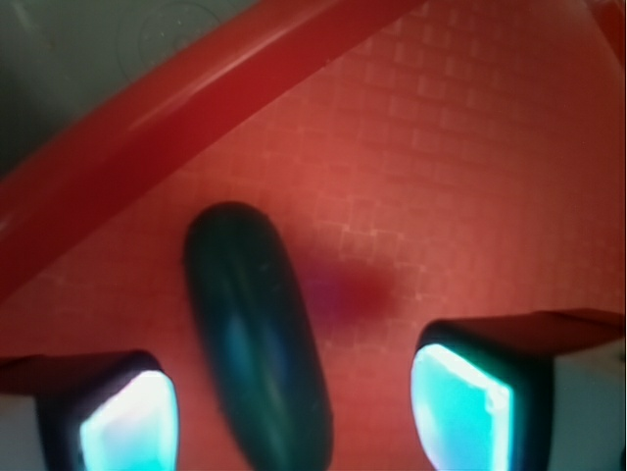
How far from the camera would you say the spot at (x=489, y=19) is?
~10.1 centimeters
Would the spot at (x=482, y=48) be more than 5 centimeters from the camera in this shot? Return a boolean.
True
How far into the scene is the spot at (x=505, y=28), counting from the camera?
~10.2 centimeters
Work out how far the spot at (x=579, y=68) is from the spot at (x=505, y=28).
~3.6 centimeters
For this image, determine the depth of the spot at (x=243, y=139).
~9.4 centimeters
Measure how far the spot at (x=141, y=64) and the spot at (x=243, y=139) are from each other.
~3.5 centimeters
